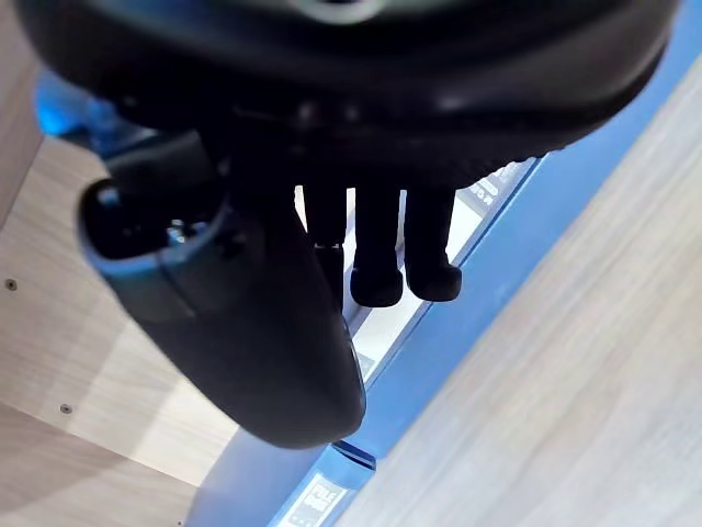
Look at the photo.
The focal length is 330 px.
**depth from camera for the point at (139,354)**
0.404 m

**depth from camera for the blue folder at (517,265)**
0.168 m

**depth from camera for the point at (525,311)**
0.167 m

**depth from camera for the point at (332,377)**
0.083 m

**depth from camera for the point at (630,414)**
0.115 m

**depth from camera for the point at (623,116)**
0.146 m

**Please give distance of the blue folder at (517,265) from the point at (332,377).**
0.125 m

